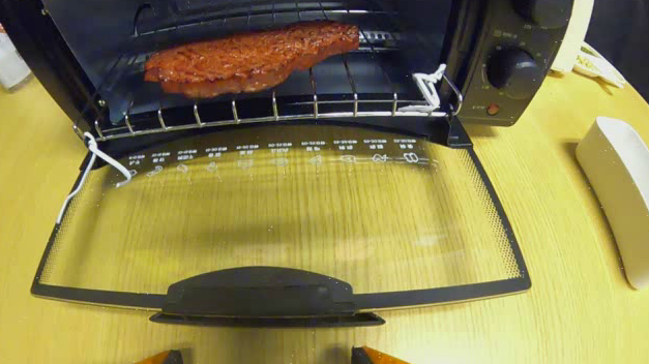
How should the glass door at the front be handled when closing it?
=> Hold it by the black handle and swing it up gently.
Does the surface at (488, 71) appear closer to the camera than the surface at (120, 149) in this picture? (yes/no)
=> Yes
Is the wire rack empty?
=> No, a reddish-brown piece of food is lying on it.
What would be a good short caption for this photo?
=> Reddish-brown food in an open toaster oven
